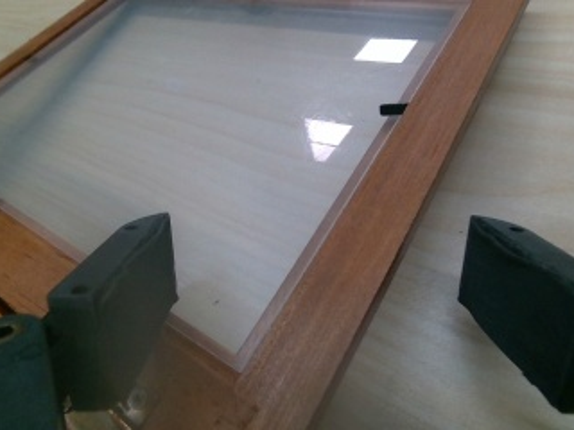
[INFO] point-to-point distance pixel (458, 215)–pixel (427, 18) (centimetres): 9.9
[INFO] range to pixel (165, 357) (centimetres): 8.4
[INFO] distance from camera to pixel (165, 305) (centimetres): 8.9
[INFO] less depth (pixel (372, 36) vs pixel (440, 81)): pixel (440, 81)
[INFO] depth to pixel (427, 18) (centimetres): 17.5
[INFO] closer one (pixel (458, 215), pixel (293, 332)): pixel (293, 332)
[INFO] pixel (372, 36) / pixel (165, 305) distance (centimetres): 15.4
